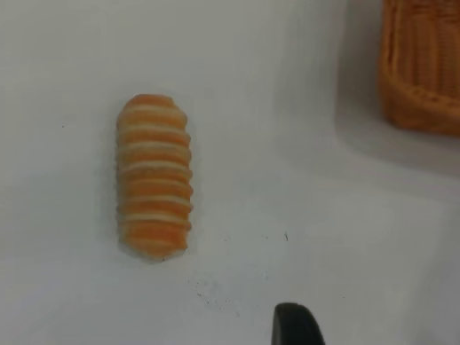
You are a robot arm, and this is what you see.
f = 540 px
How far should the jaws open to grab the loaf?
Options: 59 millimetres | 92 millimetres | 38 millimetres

59 millimetres

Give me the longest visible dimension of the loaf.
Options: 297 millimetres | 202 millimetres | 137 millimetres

137 millimetres

